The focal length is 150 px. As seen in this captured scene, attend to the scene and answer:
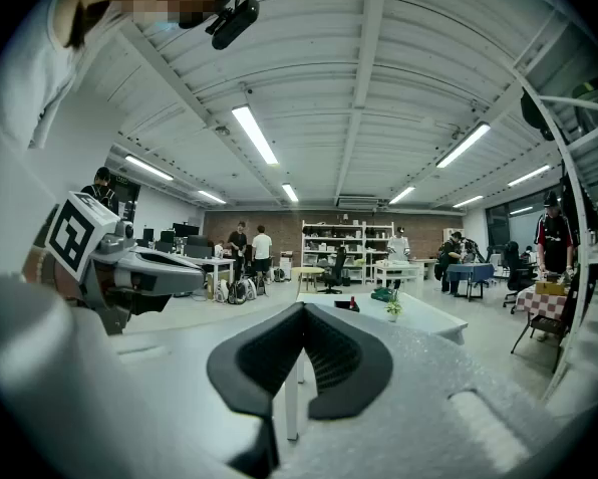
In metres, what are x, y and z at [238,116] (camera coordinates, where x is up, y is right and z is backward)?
(1.315, -0.673, -1.292)

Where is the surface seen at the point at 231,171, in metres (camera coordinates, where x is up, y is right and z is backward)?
(1.637, -1.657, -3.300)

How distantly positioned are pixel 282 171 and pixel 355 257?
3318mm

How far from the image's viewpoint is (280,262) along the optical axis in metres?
4.804

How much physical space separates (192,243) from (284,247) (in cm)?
274.0

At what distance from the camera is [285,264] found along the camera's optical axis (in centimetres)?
476.4

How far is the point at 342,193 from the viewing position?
4.410m

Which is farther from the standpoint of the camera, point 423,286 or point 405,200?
point 405,200

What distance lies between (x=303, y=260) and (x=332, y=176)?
260.5 cm

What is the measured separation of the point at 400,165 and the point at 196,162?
4487 mm

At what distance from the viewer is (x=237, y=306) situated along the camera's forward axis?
8.013 ft

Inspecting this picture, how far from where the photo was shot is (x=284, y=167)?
314.2cm

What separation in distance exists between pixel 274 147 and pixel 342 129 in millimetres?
1226

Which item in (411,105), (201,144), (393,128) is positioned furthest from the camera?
(201,144)

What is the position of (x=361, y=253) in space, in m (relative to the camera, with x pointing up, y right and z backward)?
(-0.448, 1.930, -4.450)

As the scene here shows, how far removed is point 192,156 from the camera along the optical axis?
100.69 inches

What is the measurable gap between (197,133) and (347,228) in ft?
14.632

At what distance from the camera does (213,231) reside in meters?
5.252

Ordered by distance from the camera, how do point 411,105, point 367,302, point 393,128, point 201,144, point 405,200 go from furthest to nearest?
point 405,200 → point 201,144 → point 393,128 → point 411,105 → point 367,302

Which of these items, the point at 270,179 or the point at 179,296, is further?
the point at 270,179

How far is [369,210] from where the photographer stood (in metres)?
4.545

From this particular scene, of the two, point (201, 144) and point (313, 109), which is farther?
point (201, 144)

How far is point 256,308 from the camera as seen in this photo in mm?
2460
